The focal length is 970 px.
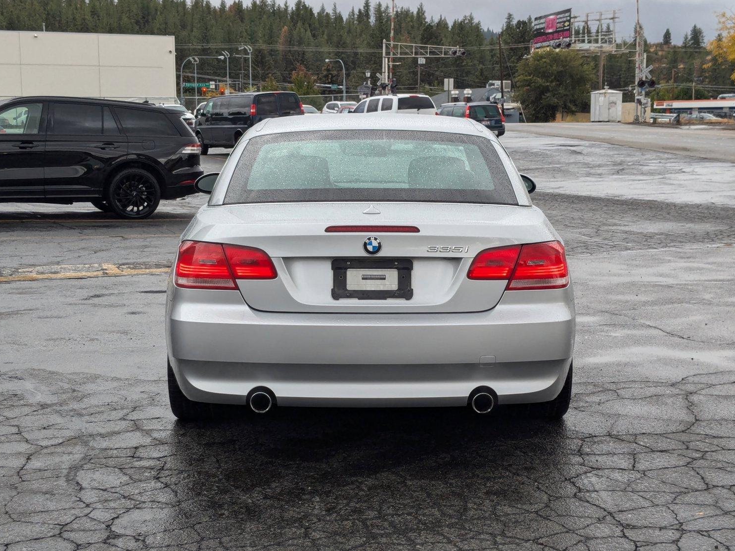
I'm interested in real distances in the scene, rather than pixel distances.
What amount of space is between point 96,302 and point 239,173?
12.5 ft

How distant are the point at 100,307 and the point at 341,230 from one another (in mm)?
4409

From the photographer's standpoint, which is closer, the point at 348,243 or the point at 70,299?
the point at 348,243

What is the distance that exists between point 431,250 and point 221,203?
3.76 feet

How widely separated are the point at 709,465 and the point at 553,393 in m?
0.76

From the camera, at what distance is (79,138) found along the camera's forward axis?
1431cm

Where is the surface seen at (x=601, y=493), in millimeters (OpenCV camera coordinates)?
(960, 895, 3974)

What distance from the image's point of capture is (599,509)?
12.4ft

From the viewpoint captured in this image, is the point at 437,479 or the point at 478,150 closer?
the point at 437,479

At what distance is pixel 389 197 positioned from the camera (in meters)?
4.48

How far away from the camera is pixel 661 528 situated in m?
3.61

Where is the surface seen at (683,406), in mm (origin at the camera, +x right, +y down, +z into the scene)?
(1702, 707, 5209)

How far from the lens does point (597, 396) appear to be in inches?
213

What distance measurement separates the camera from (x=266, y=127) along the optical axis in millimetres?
5373

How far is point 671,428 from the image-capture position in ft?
15.9

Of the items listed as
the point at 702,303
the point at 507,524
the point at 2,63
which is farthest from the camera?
the point at 2,63

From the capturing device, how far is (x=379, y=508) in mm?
3795

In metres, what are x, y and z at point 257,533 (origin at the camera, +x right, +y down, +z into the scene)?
(-0.40, 0.94, 3.53)

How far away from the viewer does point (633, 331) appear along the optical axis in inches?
279

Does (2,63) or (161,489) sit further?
(2,63)

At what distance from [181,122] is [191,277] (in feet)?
37.7

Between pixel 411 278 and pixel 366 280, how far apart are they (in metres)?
0.19

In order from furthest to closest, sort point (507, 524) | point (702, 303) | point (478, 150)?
point (702, 303)
point (478, 150)
point (507, 524)
